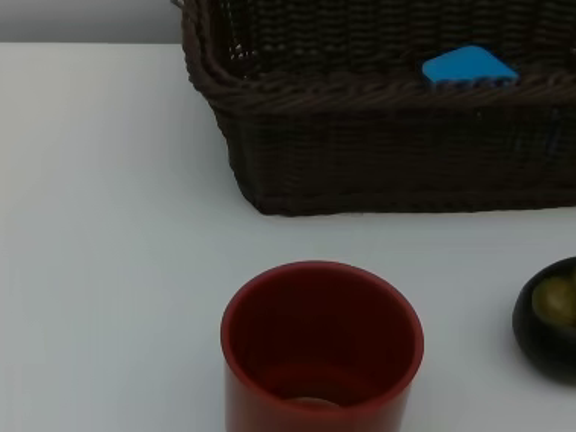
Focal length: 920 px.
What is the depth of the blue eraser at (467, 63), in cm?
57.1
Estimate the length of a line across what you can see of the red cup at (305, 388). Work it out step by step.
Actual size ≈ 7.0 cm
Endpoints: (227, 388), (408, 388)
Apparent size = 408 − 227 = 181 px
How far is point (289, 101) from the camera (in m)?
0.444
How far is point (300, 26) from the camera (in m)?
0.608
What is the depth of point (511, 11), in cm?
61.0
